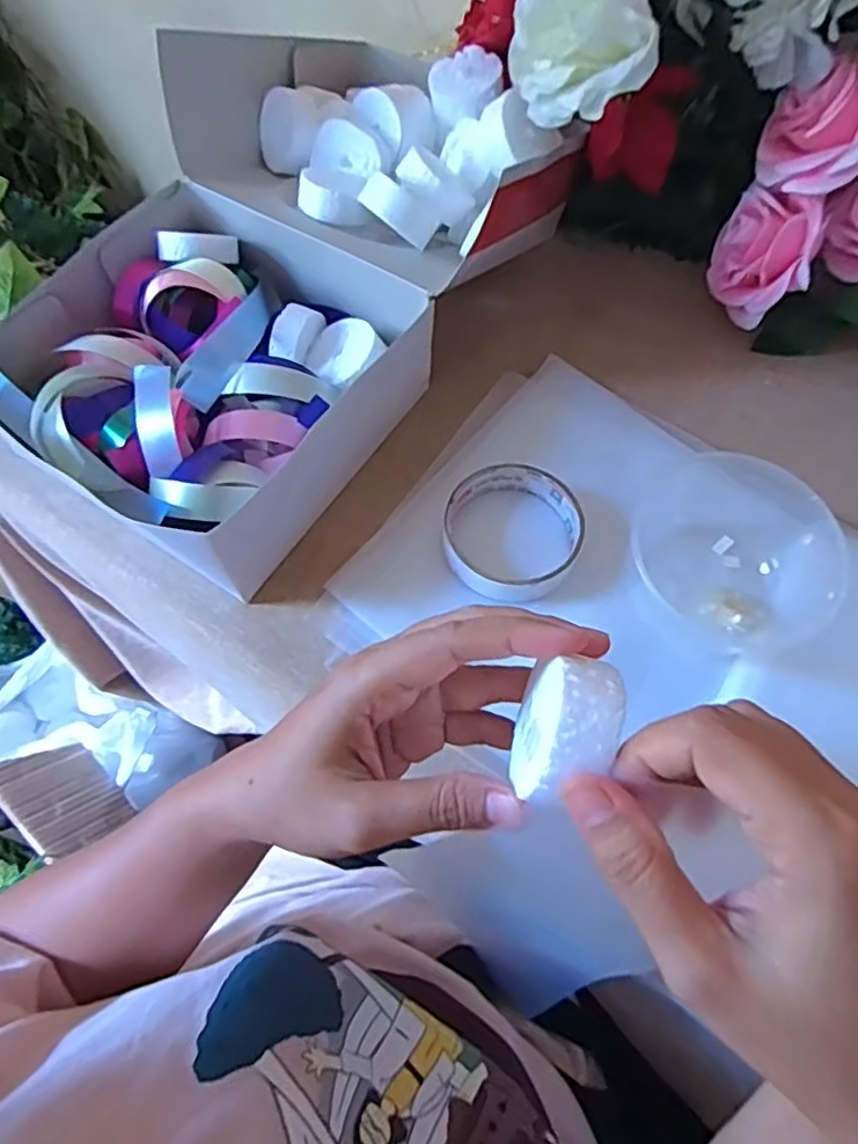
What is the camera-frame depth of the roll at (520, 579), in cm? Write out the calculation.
Edges: (441, 533), (584, 533)
True size across the line of sight ≈ 8.5 cm
Apparent size = 584 − 441 = 143 px
Focal length ≈ 700 px
Distance from the camera = focal length × true size ÷ apparent size = 700 × 8.5 ÷ 143 = 41.6 cm
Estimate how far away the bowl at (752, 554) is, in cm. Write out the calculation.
Edges: (632, 555), (847, 555)
True size across the line of sight ≈ 12.3 cm
Apparent size = 847 − 632 = 215 px
Distance from the camera = focal length × true size ÷ apparent size = 700 × 12.3 ÷ 215 = 40.0 cm
